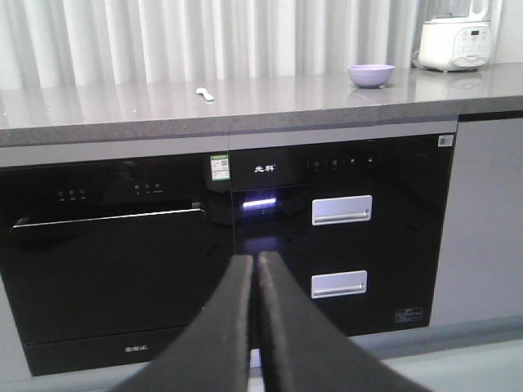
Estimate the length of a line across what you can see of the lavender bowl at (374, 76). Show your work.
Actual size: about 11.4 cm
Endpoints: (349, 76), (390, 76)
Size in the image = 390 - 349 = 41 px
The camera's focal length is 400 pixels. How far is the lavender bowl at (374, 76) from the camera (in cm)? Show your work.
Depth = focal length * actual size / size in the image = 400 * 11.4 / 41 = 111.2 cm
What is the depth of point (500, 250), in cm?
119.9
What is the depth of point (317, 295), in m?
1.180
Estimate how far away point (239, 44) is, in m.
1.536
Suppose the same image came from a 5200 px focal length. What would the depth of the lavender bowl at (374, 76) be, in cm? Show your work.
Depth = focal length * actual size / size in the image = 5200 * 11.4 / 41 = 1445.9 cm
